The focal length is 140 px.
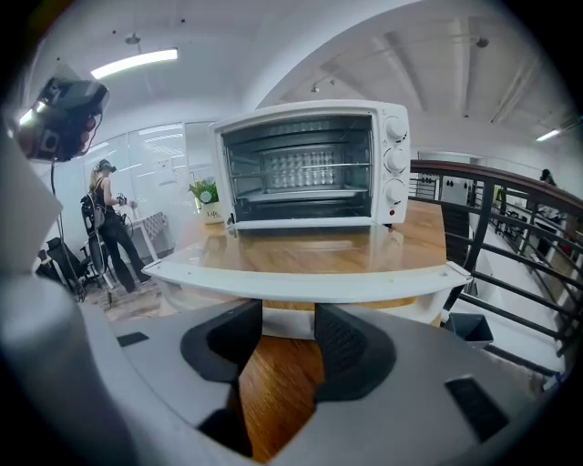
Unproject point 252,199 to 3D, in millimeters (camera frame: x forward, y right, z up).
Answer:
(317, -92, 76)

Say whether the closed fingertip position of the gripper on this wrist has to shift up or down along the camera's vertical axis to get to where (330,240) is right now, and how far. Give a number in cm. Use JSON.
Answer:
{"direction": "up", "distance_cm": 3.7}

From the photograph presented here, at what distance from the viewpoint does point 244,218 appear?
0.330 m

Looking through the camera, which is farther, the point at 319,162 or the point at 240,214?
the point at 319,162

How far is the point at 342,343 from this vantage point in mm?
69

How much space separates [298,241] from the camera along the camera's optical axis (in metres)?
0.234

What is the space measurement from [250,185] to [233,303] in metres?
0.375

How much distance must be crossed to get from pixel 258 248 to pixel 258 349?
0.467ft

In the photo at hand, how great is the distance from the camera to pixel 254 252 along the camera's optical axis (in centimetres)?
20.9

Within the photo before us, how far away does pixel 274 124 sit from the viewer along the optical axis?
9.48 inches

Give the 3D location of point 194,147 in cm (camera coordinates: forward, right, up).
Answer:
(253.7, -226.0, 195.8)

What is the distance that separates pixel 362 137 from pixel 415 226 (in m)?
0.265

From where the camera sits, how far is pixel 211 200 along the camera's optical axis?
1.431 ft

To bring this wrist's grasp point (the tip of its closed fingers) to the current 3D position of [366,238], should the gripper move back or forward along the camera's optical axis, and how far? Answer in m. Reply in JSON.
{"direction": "forward", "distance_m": 0.122}

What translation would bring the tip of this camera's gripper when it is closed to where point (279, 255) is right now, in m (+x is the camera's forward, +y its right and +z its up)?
(0.090, -0.011, 0.019)

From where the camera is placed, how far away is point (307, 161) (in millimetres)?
453

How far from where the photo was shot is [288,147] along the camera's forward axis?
42.2cm

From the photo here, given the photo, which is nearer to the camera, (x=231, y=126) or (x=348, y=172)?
(x=231, y=126)

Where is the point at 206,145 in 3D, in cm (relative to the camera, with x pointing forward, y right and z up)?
(269.4, -204.6, 208.6)

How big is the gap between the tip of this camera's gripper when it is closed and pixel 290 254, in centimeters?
9.4

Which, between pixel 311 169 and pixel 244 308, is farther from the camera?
pixel 311 169

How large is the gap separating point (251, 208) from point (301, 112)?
0.237 meters

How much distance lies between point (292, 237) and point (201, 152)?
378.3cm

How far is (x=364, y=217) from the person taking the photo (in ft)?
0.913

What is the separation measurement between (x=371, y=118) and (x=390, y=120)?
0.037 meters

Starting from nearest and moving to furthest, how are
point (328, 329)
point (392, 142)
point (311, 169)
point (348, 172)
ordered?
point (328, 329) < point (392, 142) < point (348, 172) < point (311, 169)

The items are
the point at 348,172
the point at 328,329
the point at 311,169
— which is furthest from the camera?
the point at 311,169
